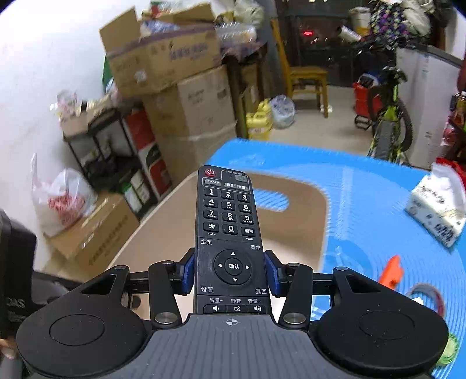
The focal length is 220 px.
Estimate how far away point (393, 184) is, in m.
0.390
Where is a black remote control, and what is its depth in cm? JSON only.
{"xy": [230, 279], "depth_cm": 10.7}
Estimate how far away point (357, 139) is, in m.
1.399
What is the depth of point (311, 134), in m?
1.539
